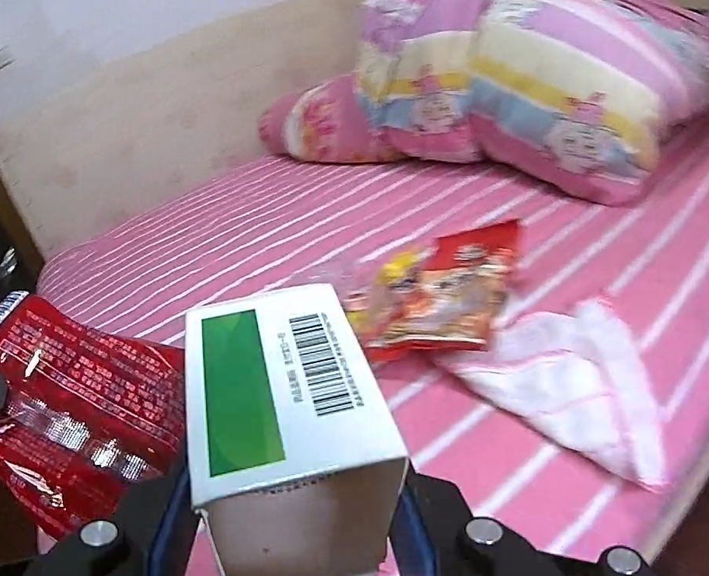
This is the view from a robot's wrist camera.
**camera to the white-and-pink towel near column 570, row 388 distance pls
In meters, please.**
About 0.35m

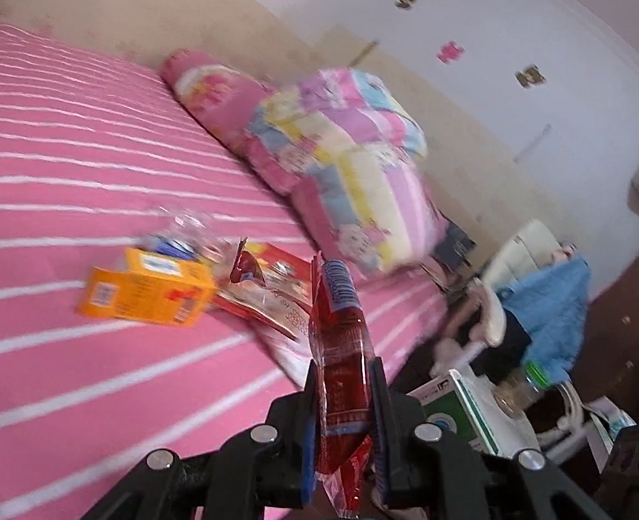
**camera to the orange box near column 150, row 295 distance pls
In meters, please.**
About 0.33m

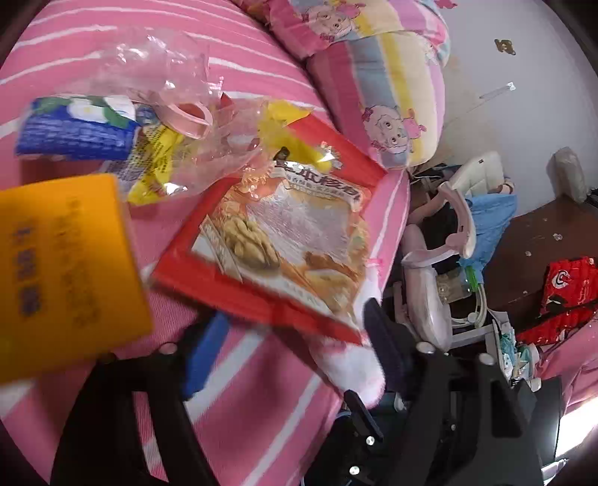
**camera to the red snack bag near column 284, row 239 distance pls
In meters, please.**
About 0.15m

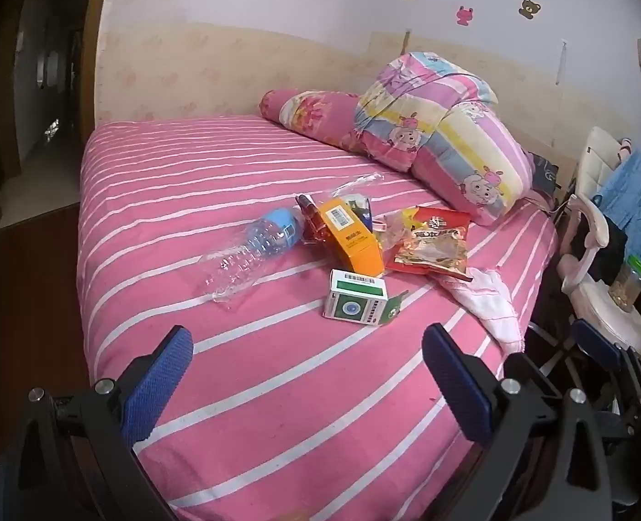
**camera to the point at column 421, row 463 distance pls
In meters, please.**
About 0.21m

